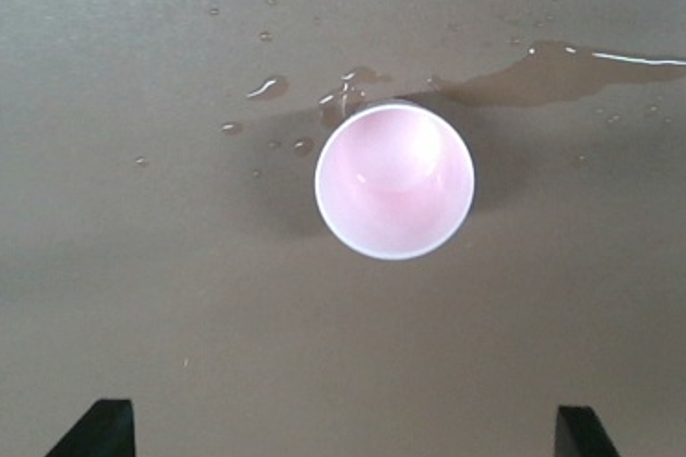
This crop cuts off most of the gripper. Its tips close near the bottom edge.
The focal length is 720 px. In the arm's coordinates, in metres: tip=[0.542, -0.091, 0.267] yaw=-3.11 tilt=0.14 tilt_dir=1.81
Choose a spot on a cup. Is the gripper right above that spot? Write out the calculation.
Cup: pixel (395, 172)
Where the gripper would land: (359, 176)
Offset right in the picture ~ 0.021 m
Offset up in the picture ~ 0.004 m
Picture right, in the arm's axes = (cos(yaw), sin(yaw)) = (cos(-3.11), sin(-3.11)) = (-1.000, -0.032)
Picture up, in the arm's axes = (-sin(yaw), cos(yaw)) = (0.032, -1.000)
Move = offset right * picture right + offset up * picture up = 0.021 * (-1.000, -0.032) + 0.004 * (0.032, -1.000) = (-0.021, -0.005) m
New position = tip + move = (0.542, -0.091) + (-0.021, -0.005) = (0.521, -0.096) m
Distance to move = sqrt((-0.021)**2 + (-0.005)**2) = 0.022 m
Lined up (within 0.02 m)? 0.022 >= 0.02, so no
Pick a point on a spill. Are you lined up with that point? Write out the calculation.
Spill: pixel (559, 70)
Where the gripper would land: (359, 176)
Offset right in the picture ~ 0.119 m
Offset up in the picture ~ 0.060 m
Picture right, in the arm's axes = (cos(yaw), sin(yaw)) = (cos(-3.11), sin(-3.11)) = (-1.000, -0.032)
Picture up, in the arm's axes = (-sin(yaw), cos(yaw)) = (0.032, -1.000)
Move = offset right * picture right + offset up * picture up = 0.119 * (-1.000, -0.032) + 0.060 * (0.032, -1.000) = (-0.117, -0.064) m
New position = tip + move = (0.542, -0.091) + (-0.117, -0.064) = (0.425, -0.155) m
Distance to move = sqrt((-0.117)**2 + (-0.064)**2) = 0.133 m
Lined up (within 0.02 m)? 0.133 >= 0.02, so no
